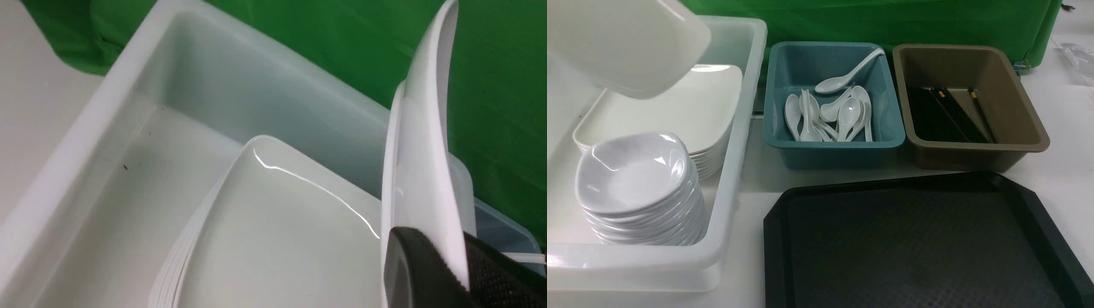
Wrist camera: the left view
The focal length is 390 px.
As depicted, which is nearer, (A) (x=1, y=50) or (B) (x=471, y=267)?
(B) (x=471, y=267)

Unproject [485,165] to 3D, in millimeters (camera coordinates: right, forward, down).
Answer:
(268, 494, 8)

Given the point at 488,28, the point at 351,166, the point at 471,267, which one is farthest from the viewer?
the point at 351,166

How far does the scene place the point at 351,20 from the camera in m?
0.368

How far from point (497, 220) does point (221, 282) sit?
1.430 feet

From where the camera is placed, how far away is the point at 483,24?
33.7cm

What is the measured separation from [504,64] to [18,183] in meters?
0.481

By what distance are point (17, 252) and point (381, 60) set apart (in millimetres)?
347

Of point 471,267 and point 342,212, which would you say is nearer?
point 471,267

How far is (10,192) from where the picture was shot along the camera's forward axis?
0.374 metres

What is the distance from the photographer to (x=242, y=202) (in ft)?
1.226

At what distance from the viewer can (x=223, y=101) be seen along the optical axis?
17.45 inches

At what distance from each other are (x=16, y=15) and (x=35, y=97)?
11.3 cm

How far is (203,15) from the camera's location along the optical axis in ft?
1.210

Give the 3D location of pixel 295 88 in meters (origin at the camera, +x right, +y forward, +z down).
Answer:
(0.021, 0.404, -0.074)

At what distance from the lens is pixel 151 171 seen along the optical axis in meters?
0.433

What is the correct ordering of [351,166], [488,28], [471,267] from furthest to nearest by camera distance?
[351,166] > [488,28] > [471,267]

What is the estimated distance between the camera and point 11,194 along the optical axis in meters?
0.374

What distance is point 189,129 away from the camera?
0.476 m

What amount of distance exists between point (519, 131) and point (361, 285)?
0.245 meters

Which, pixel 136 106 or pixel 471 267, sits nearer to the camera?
pixel 471 267

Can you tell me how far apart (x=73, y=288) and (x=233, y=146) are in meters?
0.233

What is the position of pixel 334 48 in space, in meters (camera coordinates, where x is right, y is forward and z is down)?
(0.062, 0.399, -0.114)
